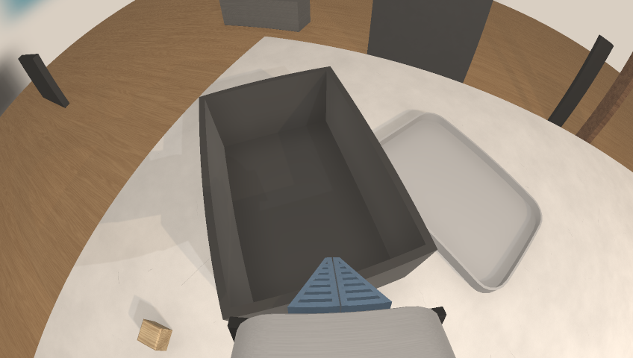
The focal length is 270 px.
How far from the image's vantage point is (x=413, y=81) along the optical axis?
42.8 cm

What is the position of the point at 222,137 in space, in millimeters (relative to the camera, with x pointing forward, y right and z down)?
(331, -121, -53)

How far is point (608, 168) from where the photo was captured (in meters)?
0.324

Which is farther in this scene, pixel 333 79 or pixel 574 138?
pixel 574 138

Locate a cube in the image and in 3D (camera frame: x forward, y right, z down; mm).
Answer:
[154,335], at (194, -153, 148)

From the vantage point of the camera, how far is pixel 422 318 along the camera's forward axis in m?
0.084

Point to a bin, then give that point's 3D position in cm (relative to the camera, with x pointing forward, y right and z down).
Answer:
(298, 192), at (30.5, -2.0, 1.6)

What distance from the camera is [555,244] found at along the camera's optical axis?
25.6cm

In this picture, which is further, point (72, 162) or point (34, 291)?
point (72, 162)

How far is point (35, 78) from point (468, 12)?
3318 mm

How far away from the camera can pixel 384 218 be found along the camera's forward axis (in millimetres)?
250

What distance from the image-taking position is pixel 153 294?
9.40 inches

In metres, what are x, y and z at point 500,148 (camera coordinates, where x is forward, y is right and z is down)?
(0.346, 0.282, -0.047)

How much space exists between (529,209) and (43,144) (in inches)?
101.00

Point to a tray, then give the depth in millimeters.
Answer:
(464,200), 295 millimeters

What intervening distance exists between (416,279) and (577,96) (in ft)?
5.834

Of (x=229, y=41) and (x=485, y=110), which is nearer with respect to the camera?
(x=485, y=110)

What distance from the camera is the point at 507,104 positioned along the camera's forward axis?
16.01 inches

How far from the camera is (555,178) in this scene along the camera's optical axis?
31.4 cm

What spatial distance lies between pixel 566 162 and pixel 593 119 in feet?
3.240
